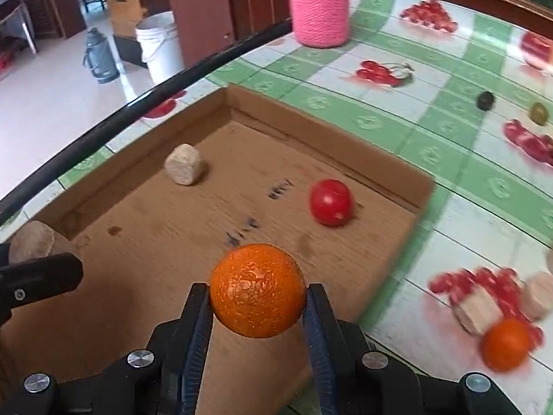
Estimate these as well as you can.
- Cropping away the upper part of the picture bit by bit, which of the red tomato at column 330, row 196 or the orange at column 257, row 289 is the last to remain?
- the orange
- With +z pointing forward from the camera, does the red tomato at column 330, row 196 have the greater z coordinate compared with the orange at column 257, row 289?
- yes
